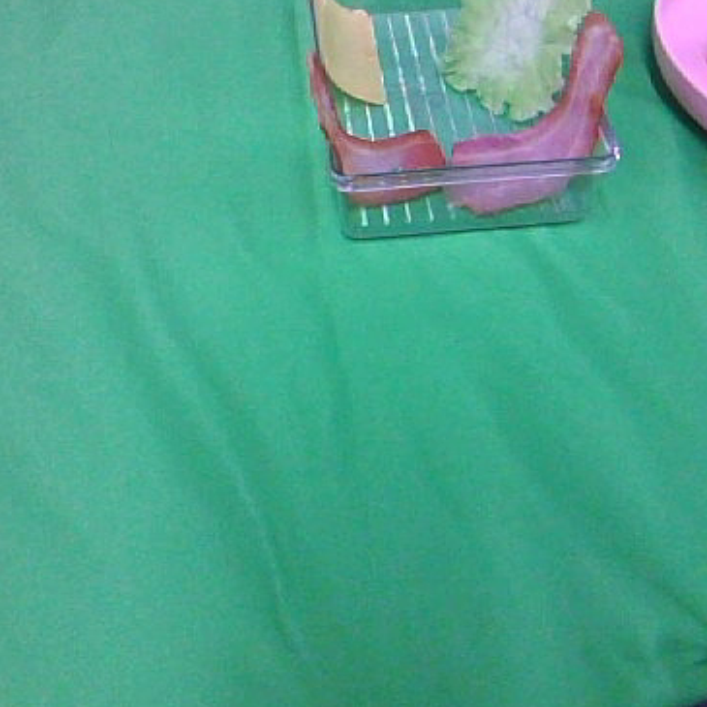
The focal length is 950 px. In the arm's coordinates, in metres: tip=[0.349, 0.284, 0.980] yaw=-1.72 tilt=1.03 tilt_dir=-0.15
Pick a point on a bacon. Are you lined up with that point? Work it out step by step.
Bacon: pixel (564, 134)
Going straight down, the gripper lands: below the picture
Error right in the picture ~ 0.105 m
Error up in the picture ~ 0.279 m
Picture right, in the arm's axes = (cos(yaw), sin(yaw)) = (cos(-1.72), sin(-1.72)) = (-0.149, -0.989)
Picture up, in the arm's axes = (-sin(yaw), cos(yaw)) = (0.989, -0.149)
Move = error right * picture right + error up * picture up = 0.105 * (-0.149, -0.989) + 0.279 * (0.989, -0.149) = (0.260, -0.145) m
Goal = tip + move = (0.349, 0.284) + (0.260, -0.145) = (0.609, 0.139) m
Distance to move = sqrt(0.260**2 + (-0.145)**2) = 0.298 m
Lined up (within 0.02 m)? 0.298 >= 0.02, so no
